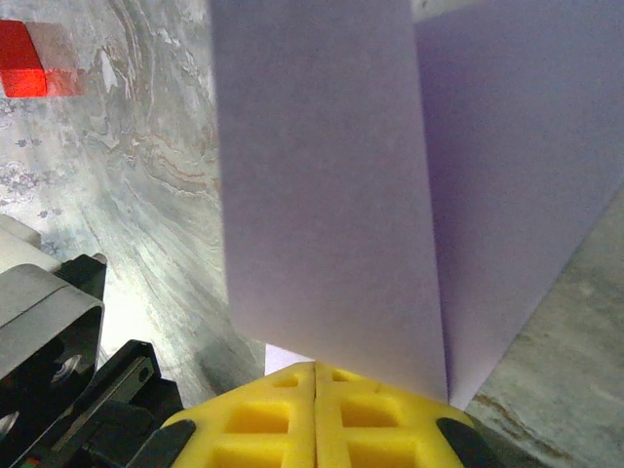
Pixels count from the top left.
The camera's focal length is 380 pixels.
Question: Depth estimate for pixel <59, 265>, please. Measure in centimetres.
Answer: 10.9 cm

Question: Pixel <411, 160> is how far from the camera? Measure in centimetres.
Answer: 6.0 cm

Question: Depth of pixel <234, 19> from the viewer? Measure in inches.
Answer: 3.5 in

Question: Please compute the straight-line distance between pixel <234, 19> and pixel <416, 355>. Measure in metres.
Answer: 0.083 m

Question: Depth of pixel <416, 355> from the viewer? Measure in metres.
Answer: 0.069 m

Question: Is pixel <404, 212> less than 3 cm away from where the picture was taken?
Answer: no

